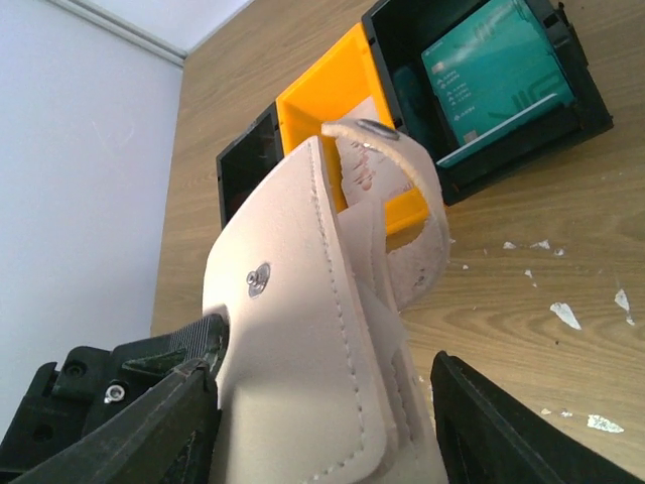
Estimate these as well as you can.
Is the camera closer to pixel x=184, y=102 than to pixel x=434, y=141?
No.
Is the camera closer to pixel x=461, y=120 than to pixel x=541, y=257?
No.
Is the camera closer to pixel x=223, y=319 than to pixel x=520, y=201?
Yes.
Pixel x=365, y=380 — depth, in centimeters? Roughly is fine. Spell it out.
Seven centimetres.
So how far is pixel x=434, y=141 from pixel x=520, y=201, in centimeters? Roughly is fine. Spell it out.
Eight centimetres.
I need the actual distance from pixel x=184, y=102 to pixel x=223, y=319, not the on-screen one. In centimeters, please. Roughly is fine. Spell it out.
Seventy-seven centimetres.
